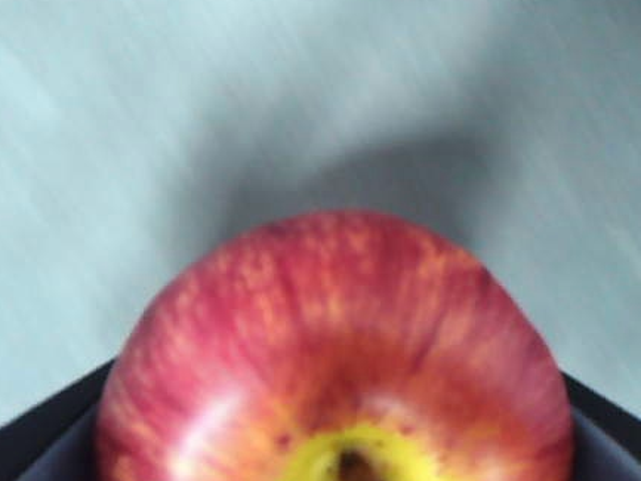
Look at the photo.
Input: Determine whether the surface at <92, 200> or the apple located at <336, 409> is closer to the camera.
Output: The apple located at <336, 409>.
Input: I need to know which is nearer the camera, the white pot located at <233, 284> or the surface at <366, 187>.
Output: I don't see the white pot anywhere in the frame.
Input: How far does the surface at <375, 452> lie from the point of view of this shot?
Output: It's about 8.6 cm away.
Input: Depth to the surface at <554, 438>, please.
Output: The depth is 9.2 cm.
